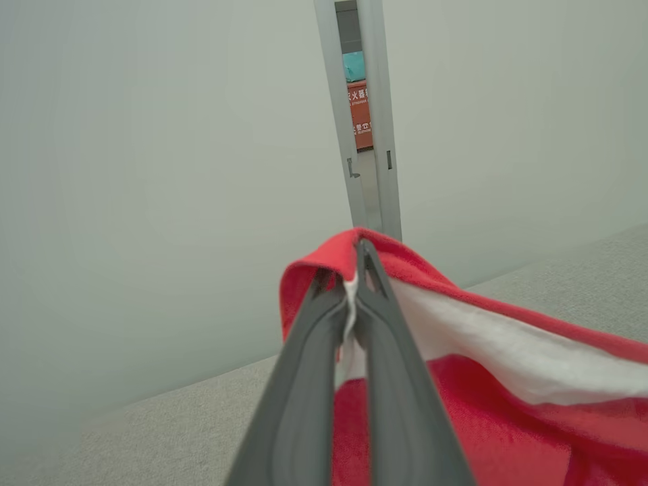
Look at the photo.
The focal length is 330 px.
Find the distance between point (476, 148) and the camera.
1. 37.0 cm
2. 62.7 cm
2. 62.7 cm
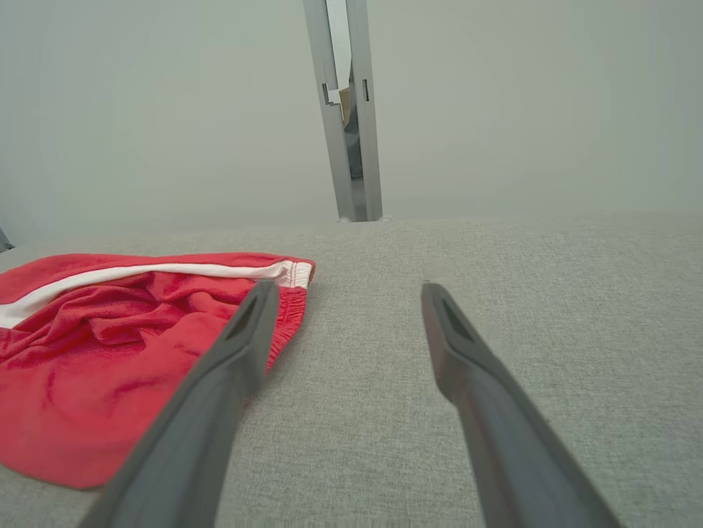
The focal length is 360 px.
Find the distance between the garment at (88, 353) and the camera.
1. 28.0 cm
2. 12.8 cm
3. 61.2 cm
1. 28.0 cm
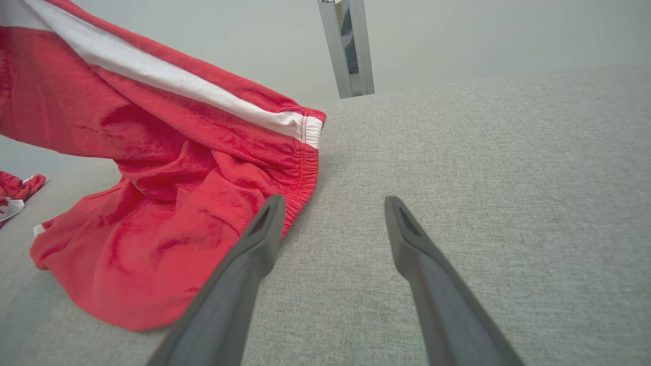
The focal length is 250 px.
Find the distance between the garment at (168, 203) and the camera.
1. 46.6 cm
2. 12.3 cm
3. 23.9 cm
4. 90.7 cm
3. 23.9 cm
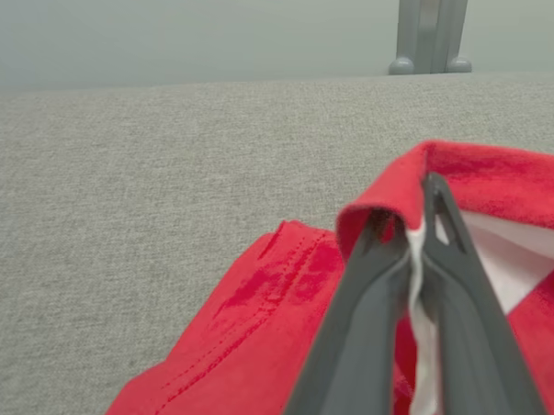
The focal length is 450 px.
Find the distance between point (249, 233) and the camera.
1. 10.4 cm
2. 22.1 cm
2. 22.1 cm
